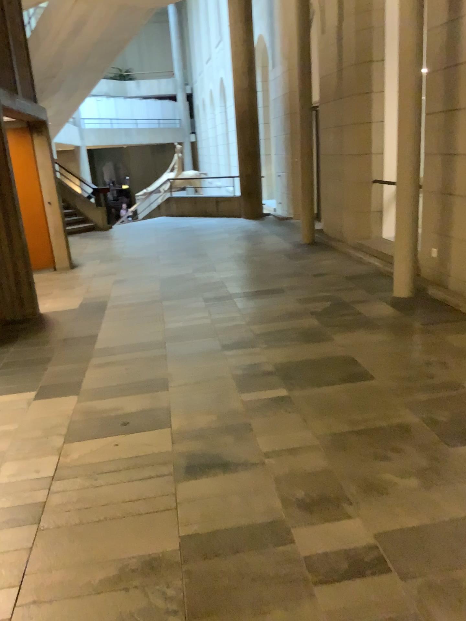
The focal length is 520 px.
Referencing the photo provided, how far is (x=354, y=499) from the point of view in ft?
7.41

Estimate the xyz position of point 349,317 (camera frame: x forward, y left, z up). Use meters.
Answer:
(4.59, -1.04, -0.12)

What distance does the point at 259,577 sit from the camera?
1.89 meters

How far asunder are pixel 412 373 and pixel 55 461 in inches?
89.1

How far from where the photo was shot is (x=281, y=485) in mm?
2395

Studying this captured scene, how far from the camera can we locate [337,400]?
3.15 meters

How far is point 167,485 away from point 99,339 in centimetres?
233

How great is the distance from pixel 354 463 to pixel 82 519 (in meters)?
1.28

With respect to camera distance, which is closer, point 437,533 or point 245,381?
point 437,533

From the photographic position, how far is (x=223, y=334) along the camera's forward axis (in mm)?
4395

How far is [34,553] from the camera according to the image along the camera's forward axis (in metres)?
2.09

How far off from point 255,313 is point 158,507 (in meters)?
2.74

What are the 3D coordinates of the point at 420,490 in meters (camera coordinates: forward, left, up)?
(2.29, -0.83, -0.82)

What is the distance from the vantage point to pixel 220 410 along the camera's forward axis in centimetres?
314

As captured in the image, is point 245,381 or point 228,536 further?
point 245,381

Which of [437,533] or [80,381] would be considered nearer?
[437,533]

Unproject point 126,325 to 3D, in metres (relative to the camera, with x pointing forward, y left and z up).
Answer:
(4.86, 0.99, -0.20)

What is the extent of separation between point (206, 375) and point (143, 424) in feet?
2.34

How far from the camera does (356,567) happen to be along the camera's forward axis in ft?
6.24

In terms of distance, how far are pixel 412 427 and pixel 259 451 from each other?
0.84 meters

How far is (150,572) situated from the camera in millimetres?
1959
